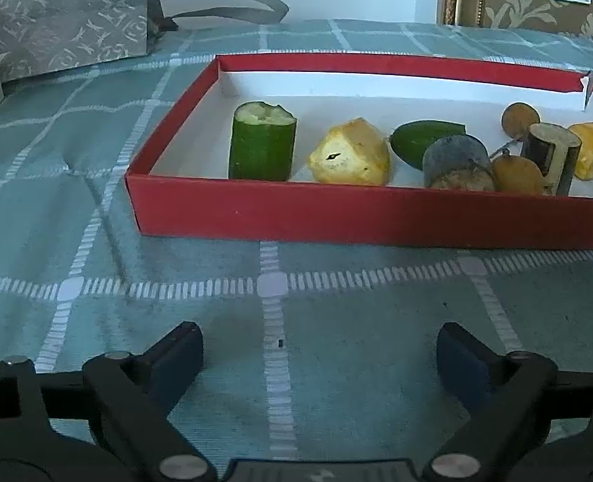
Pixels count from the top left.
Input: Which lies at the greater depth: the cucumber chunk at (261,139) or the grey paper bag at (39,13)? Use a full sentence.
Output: Between the cucumber chunk at (261,139) and the grey paper bag at (39,13), the more distant from the lens is the grey paper bag.
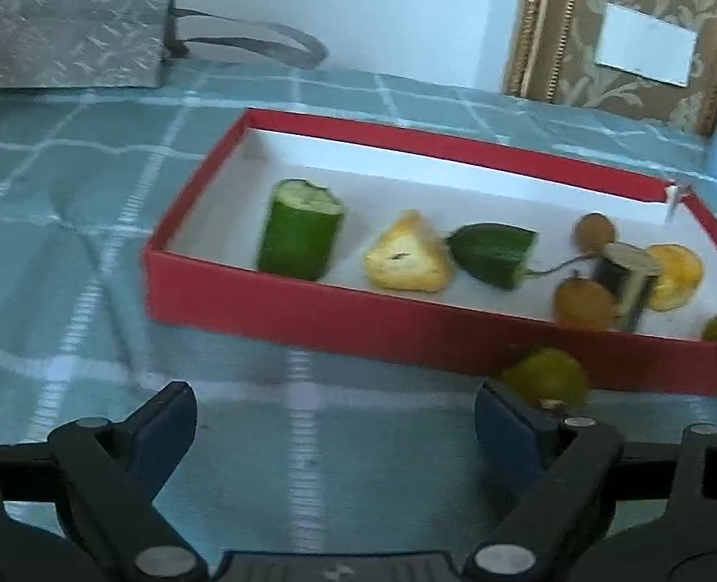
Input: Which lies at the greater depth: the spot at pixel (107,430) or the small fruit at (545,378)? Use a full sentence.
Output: Between the spot at pixel (107,430) and the small fruit at (545,378), the more distant from the lens is the small fruit at (545,378).
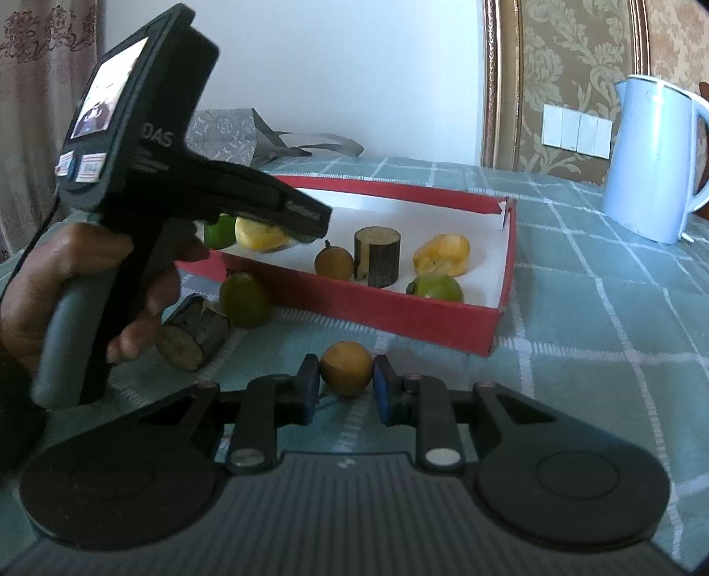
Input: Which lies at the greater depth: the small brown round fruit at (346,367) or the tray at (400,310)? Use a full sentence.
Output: Between the small brown round fruit at (346,367) and the tray at (400,310), the more distant from the lens is the tray.
